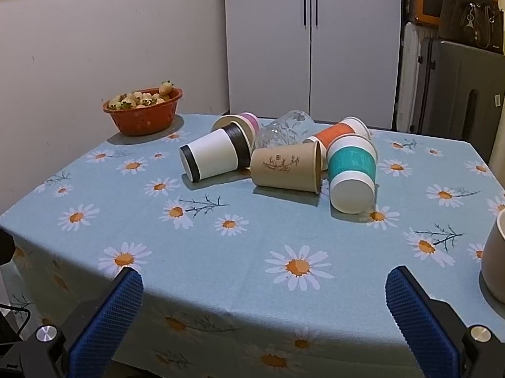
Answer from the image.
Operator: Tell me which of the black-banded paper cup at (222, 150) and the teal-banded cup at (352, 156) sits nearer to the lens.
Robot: The teal-banded cup.
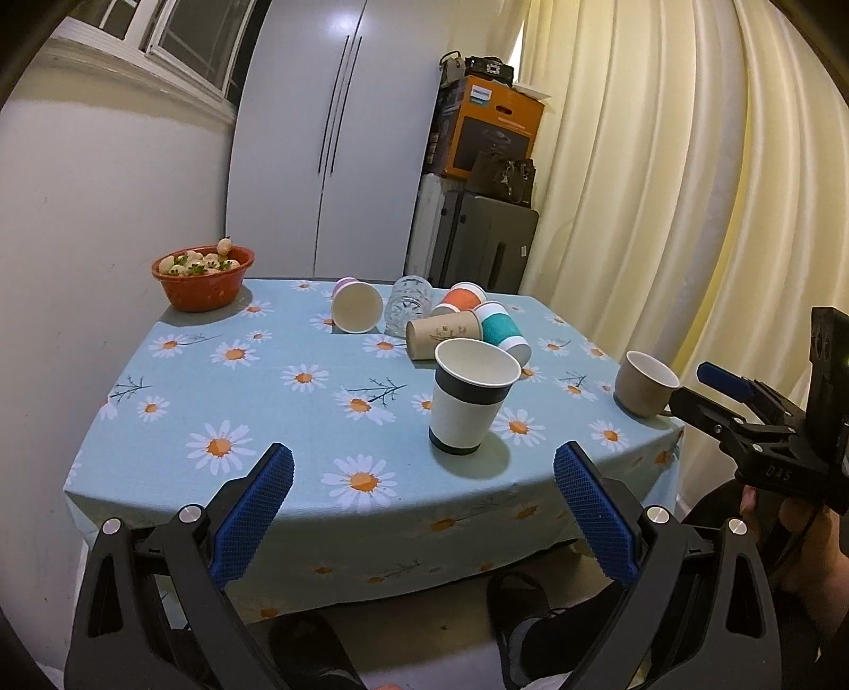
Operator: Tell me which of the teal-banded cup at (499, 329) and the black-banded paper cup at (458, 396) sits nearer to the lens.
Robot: The black-banded paper cup.
